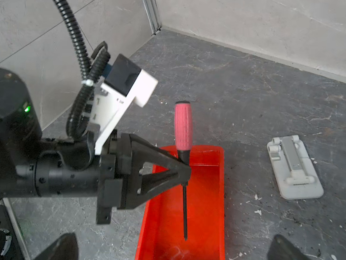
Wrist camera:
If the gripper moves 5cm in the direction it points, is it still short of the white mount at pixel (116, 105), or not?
yes
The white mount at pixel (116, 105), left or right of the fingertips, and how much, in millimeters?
Probably 50mm left.
